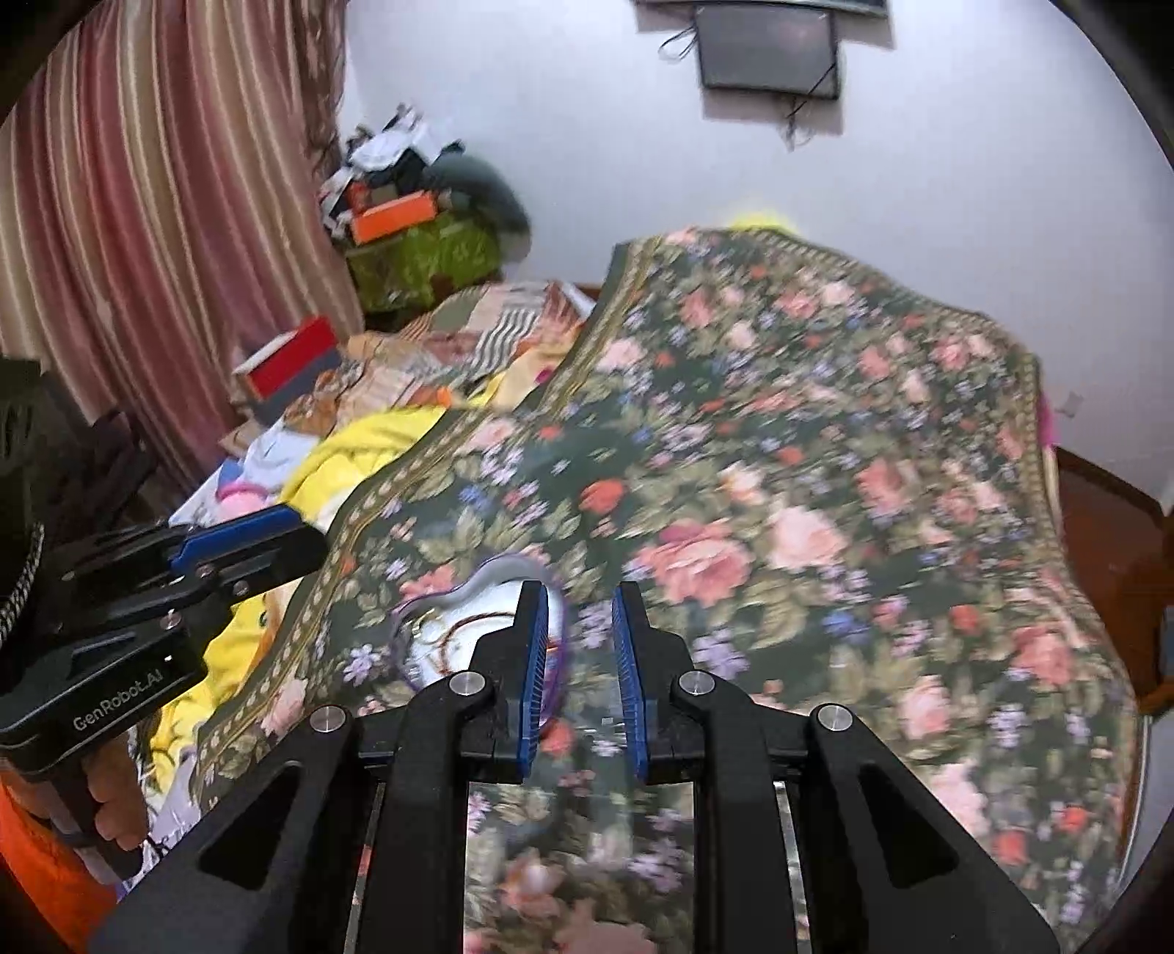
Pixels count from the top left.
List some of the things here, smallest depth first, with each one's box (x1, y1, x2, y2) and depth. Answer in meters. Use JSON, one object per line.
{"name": "yellow cloth", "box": [150, 374, 505, 793], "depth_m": 0.438}
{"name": "red box", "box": [234, 316, 338, 400], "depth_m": 0.891}
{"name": "plaid blanket", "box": [283, 282, 582, 438], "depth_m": 0.895}
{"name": "yellow cloth", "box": [730, 211, 799, 236], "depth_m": 1.081}
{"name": "orange box", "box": [351, 192, 438, 244], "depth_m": 1.152}

